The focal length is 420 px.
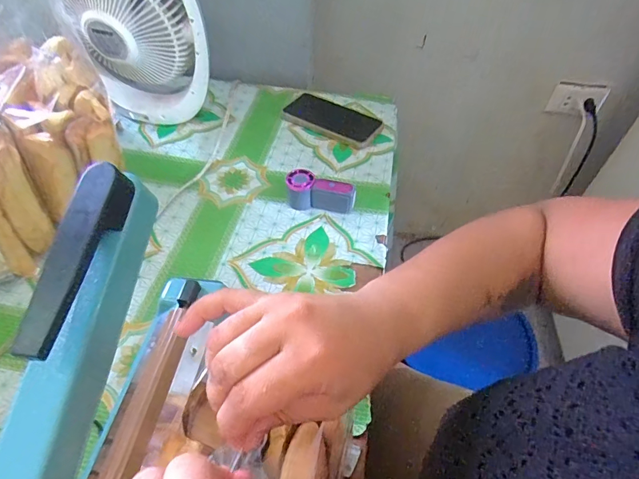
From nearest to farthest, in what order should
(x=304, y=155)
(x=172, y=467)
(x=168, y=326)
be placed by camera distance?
(x=172, y=467) < (x=168, y=326) < (x=304, y=155)

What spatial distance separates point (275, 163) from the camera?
24.97 inches

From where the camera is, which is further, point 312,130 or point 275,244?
point 312,130

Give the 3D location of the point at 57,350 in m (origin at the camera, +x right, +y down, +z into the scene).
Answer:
(-0.139, 0.059, 0.220)

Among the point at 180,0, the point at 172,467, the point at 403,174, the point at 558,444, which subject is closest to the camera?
the point at 172,467

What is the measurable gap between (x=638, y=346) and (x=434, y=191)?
1051 millimetres

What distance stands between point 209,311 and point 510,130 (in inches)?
39.91

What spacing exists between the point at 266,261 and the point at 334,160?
0.704 ft

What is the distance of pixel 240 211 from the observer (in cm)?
57.0

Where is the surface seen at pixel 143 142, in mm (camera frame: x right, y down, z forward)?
(-281, -154, 663)

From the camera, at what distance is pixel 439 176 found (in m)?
1.18

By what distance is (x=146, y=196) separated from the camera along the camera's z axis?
0.911ft

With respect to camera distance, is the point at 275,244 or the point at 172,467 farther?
the point at 275,244

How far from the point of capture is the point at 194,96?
645mm

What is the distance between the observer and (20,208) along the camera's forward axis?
18.21 inches

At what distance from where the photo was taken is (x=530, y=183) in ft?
3.83

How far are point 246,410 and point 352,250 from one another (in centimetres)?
34.9

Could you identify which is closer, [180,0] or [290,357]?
[290,357]

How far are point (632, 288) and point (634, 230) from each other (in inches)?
1.52

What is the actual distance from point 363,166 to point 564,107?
0.64 metres

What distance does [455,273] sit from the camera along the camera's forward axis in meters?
0.28

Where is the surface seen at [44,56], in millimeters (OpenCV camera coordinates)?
(-340, -226, 515)

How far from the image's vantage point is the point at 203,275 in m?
0.51
